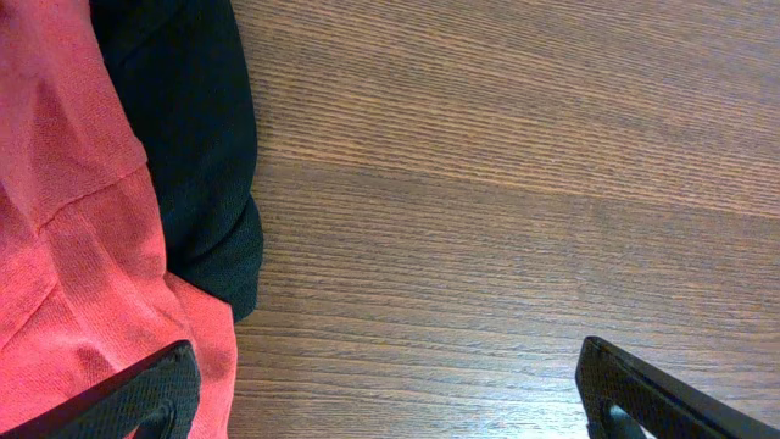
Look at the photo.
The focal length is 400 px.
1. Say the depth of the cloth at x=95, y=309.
about 11.7 cm
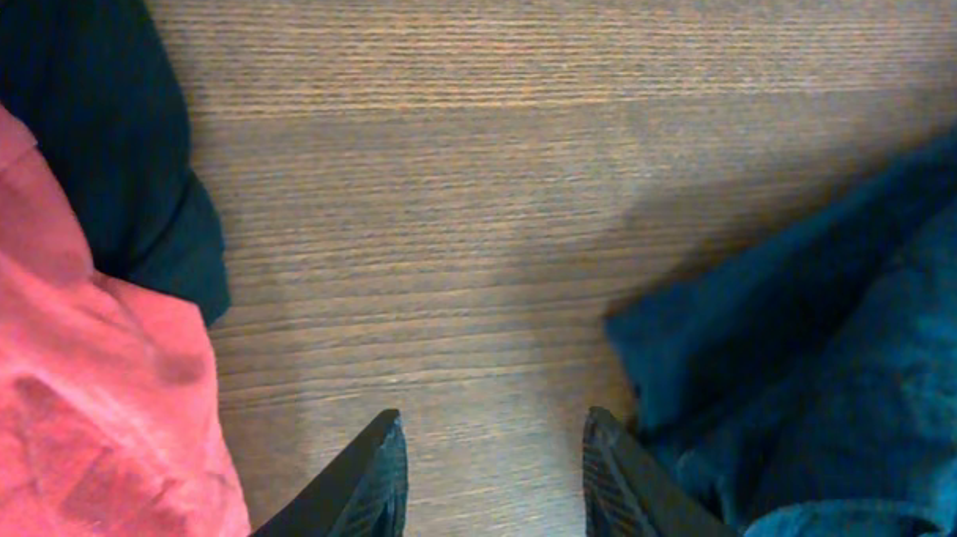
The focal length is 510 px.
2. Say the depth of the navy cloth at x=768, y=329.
about 21.2 cm
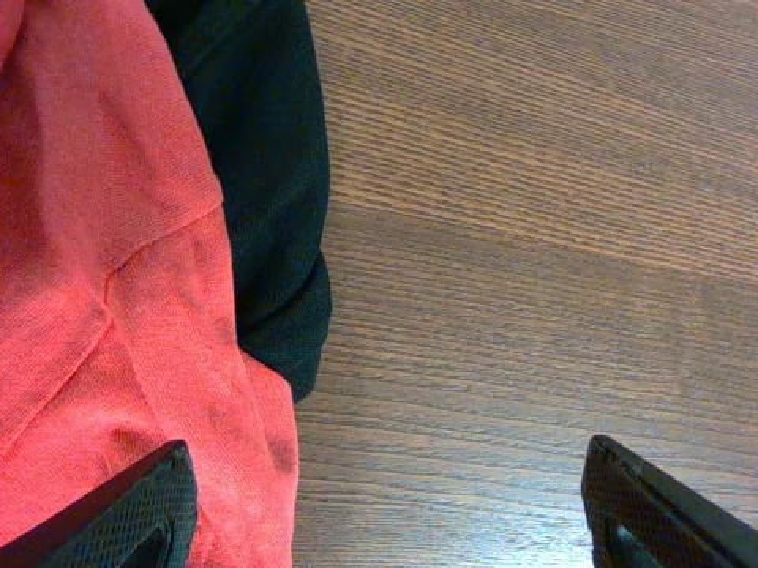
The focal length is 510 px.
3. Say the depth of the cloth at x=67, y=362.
about 13.3 cm
